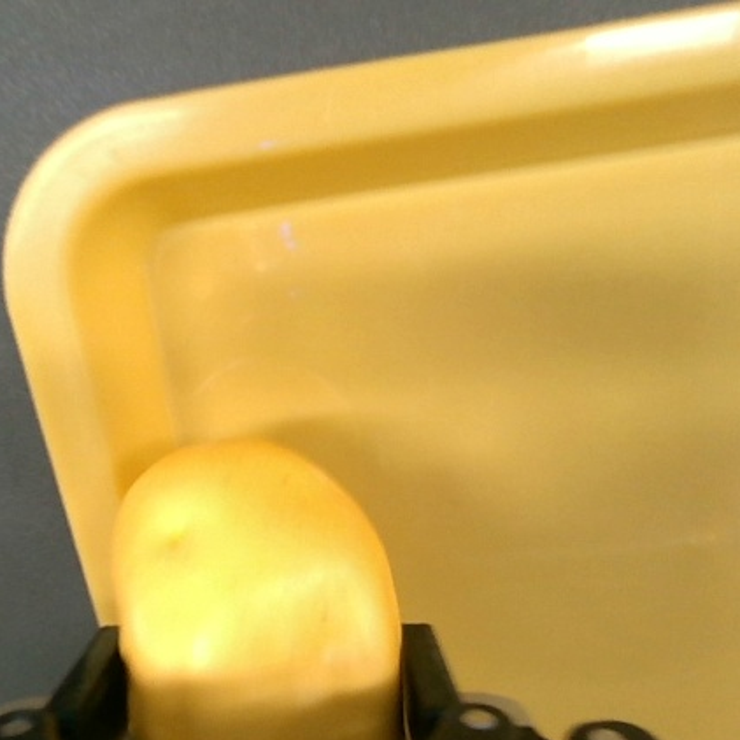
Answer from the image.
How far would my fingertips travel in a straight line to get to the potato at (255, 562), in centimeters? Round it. 5
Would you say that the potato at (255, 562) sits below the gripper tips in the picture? no
